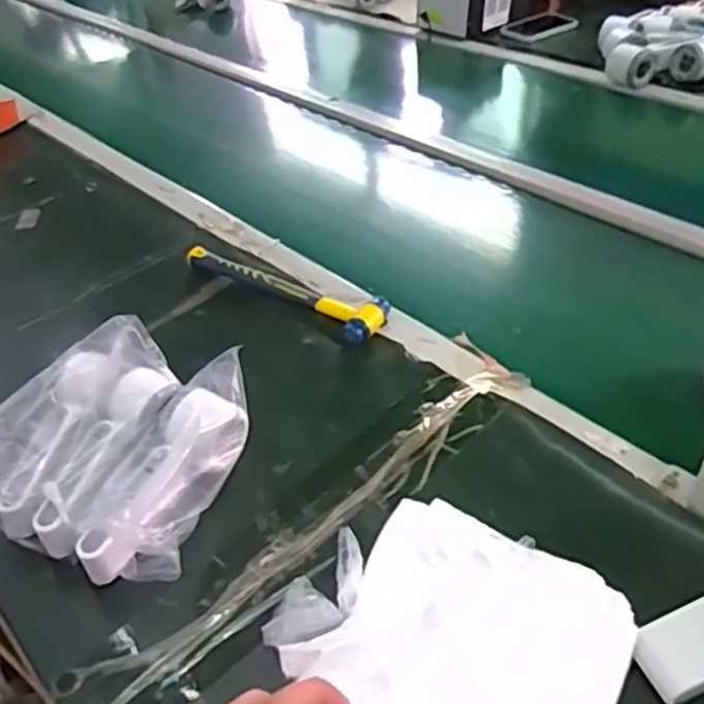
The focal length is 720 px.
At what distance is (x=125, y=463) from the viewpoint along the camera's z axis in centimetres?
54.3

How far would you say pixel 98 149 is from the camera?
1.070m

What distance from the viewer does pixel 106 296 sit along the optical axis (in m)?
0.785

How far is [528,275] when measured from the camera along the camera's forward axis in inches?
74.04

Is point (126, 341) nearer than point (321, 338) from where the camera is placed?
Yes

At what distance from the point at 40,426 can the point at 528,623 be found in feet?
1.266

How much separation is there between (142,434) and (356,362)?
0.220 metres

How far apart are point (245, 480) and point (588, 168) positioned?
0.952 metres

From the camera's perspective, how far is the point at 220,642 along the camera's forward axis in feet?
1.613

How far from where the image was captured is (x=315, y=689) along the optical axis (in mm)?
370

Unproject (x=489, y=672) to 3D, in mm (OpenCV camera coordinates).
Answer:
(76, 180, 432)

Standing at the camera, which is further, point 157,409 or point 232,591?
point 157,409

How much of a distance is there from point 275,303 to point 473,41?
826mm

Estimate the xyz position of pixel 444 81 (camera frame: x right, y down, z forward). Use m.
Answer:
(0.175, -0.521, 1.366)

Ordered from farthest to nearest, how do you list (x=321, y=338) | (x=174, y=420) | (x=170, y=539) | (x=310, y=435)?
1. (x=321, y=338)
2. (x=310, y=435)
3. (x=174, y=420)
4. (x=170, y=539)

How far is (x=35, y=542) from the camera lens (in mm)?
552

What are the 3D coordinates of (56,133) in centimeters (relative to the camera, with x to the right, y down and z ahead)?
(-48.0, -35.4, 110.5)

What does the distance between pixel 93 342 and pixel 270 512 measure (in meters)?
0.211

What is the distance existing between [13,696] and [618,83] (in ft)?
3.950

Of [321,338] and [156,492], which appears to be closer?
[156,492]

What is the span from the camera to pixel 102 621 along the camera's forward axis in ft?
1.669

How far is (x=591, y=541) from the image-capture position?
0.530 metres

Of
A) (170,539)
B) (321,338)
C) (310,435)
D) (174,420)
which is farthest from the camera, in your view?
(321,338)
